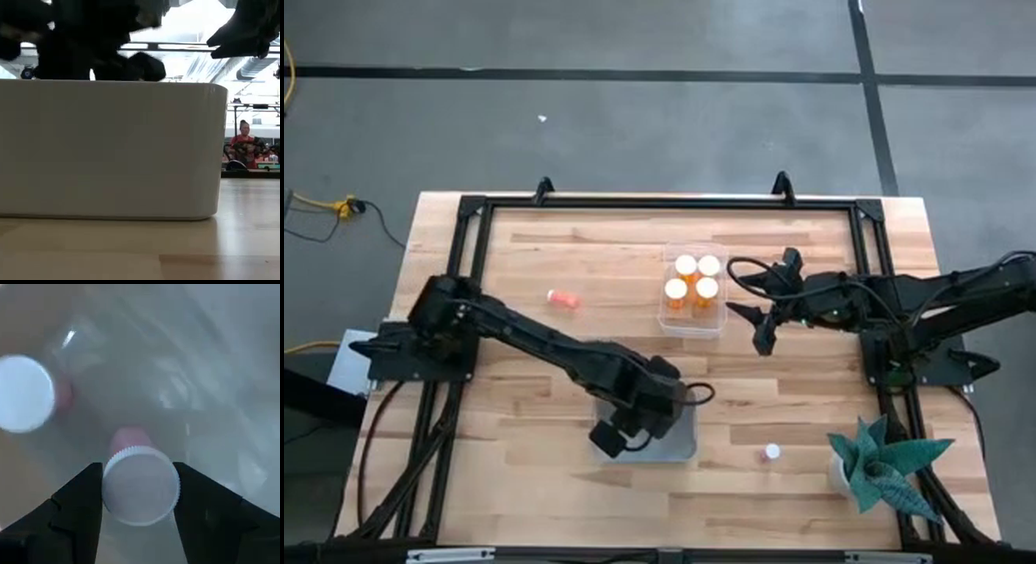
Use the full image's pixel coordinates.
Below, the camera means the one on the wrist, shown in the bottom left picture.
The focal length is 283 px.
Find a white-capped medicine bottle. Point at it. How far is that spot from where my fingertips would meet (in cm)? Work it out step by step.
Where the fingertips would meet: pixel (141, 476), depth ≈ 11.0 cm
White-capped medicine bottle: pixel (138, 485), depth ≈ 8.8 cm
Ahead = object depth - fingertip depth = 8.8 - 11.0 = -2.2 cm
Right of the fingertips ≈ -0.3 cm
Down from the fingertips ≈ -0.1 cm
Distance = sqrt(ahead^2 + right^2 + down^2) = sqrt((-2.2)^2 + (-0.3)^2 + (-0.1)^2) = 2.2 cm
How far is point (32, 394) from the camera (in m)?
0.096
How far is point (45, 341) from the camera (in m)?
0.153
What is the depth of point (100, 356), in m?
0.152
